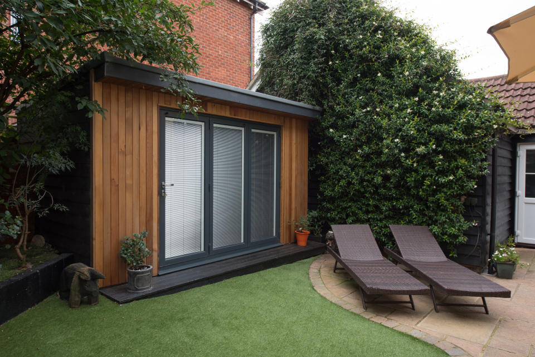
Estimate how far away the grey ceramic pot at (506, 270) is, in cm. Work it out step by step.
Edge pixels: (494, 266), (516, 266)
Physical span ≈ 31.2 cm
Span in the image = 516 − 494 = 22 px
Focal length ≈ 330 px
Depth = focal length × physical span / span in the image = 330 × 31.2 / 22 = 468.0 cm
